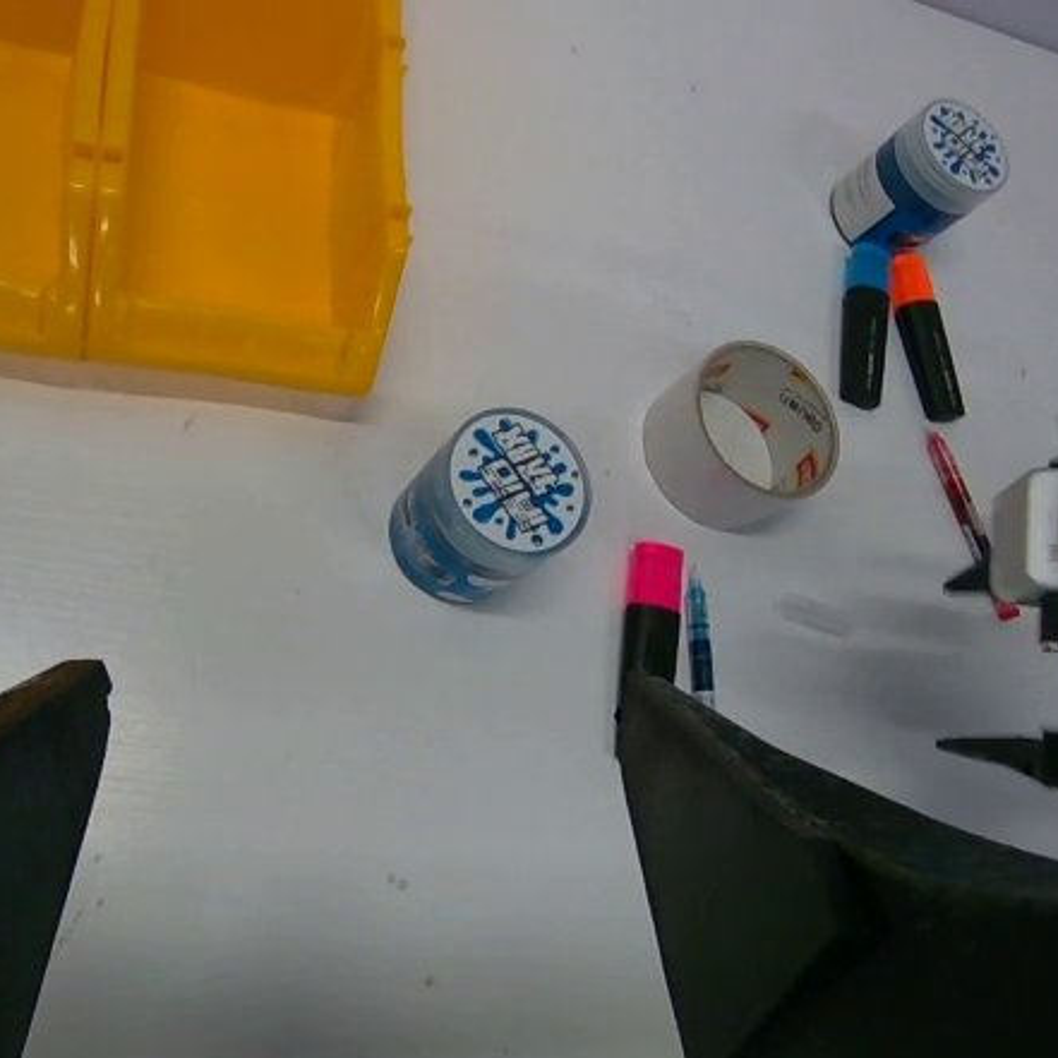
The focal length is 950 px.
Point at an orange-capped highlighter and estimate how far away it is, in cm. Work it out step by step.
Location: (920, 325)
Endpoints: (902, 254), (946, 421)
Apparent size = √((946 - 902)² + (421 - 254)²) = 173 px
Physical size ≈ 10.7 cm
Distance from the camera = focal length × physical size / apparent size = 950 × 10.7 / 173 = 58.8 cm
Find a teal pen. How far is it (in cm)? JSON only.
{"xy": [696, 612], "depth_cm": 46.0}
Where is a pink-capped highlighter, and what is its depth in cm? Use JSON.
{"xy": [653, 593], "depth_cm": 44.1}
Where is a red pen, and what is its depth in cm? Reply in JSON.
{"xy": [948, 469], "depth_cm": 54.2}
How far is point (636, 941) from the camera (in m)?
0.408
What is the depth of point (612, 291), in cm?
50.4
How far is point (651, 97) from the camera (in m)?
0.555
